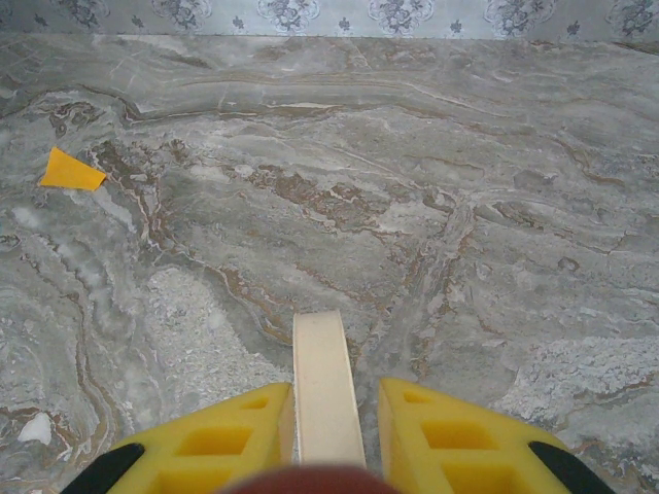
The picture puts pixel (596,101) at a depth of 369 millimeters.
Depth-wise, pixel (407,232) exceeds pixel (257,354) by 41 millimeters.
Pixel (143,227) has a depth from the camera of 326 millimeters.
